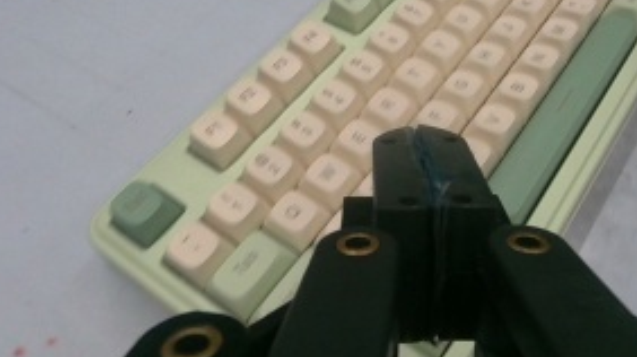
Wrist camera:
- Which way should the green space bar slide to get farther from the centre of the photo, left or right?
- right
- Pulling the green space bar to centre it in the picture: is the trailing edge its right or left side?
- right
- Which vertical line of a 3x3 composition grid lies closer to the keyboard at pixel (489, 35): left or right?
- right
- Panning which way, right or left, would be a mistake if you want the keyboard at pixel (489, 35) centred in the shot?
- left
